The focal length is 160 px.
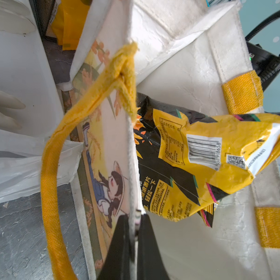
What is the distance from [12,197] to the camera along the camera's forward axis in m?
0.178

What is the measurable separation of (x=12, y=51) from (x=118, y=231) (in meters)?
0.273

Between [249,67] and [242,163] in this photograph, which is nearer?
[242,163]

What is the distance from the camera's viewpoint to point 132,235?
80 mm

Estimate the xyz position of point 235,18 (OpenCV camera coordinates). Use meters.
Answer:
(0.090, -0.108, 0.149)

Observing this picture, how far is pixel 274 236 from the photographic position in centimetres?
17.6

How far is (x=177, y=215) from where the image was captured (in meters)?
0.180

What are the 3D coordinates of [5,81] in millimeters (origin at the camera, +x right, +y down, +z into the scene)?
(-183, -74, 202)

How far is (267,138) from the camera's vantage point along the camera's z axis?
0.387ft

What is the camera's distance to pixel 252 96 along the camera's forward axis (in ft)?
0.545

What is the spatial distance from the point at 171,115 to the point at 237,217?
141mm

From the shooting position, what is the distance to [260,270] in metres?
0.182

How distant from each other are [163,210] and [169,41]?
0.569 feet

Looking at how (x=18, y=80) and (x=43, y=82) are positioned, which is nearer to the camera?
(x=18, y=80)

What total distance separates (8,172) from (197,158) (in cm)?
20.6

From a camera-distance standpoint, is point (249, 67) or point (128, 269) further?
point (249, 67)

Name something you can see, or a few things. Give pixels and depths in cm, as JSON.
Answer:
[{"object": "yellow packet", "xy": [209, 145], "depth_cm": 14.0}]

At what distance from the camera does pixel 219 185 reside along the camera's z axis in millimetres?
148
